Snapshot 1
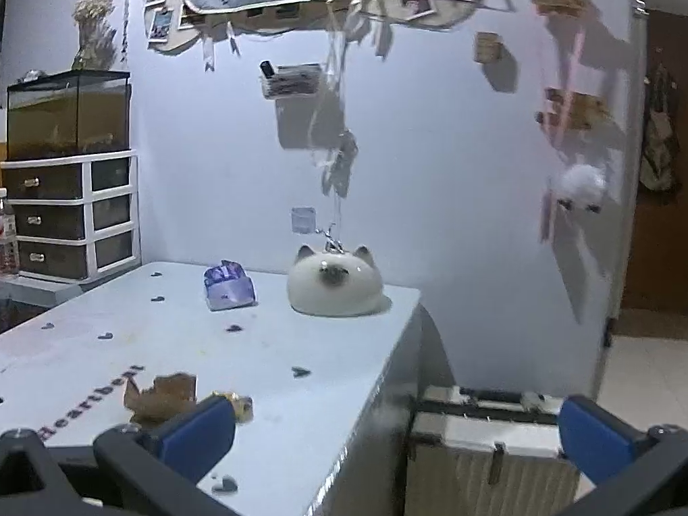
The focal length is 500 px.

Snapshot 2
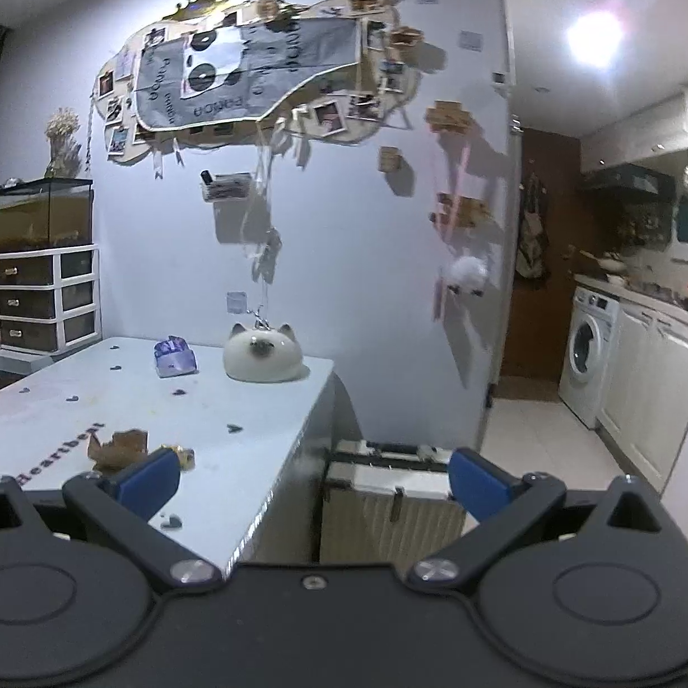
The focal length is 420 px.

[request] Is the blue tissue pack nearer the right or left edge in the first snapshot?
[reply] left
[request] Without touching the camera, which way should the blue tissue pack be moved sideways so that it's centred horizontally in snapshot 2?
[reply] right
